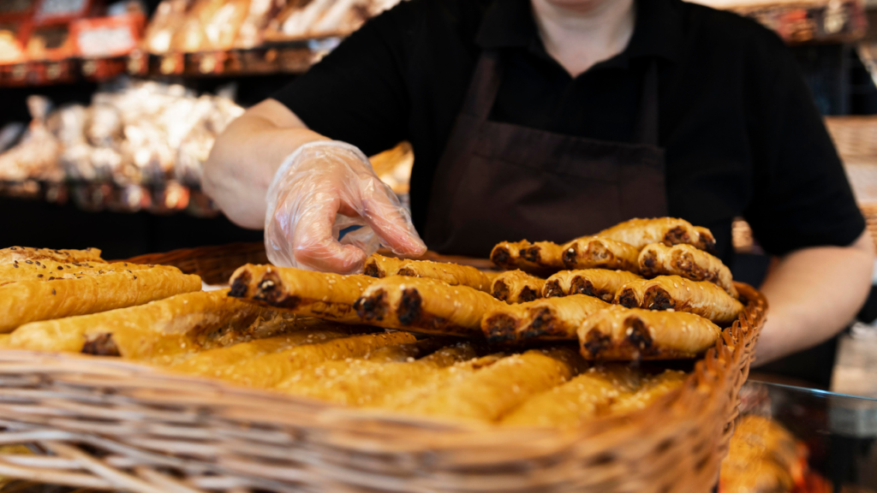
Quick check: width of the clear plastic glove? Tell me briefly. -> The clear plastic glove: about 0.109 metres.
Distance from the sesame seed topped pastry near (x=424, y=305) to the pastry near (x=154, y=326)? Answer in a sentence. -> That's roughly 0.175 metres.
Guess how far the black apron is from the lens. Tell me briefly. -> 0.885 metres or so.
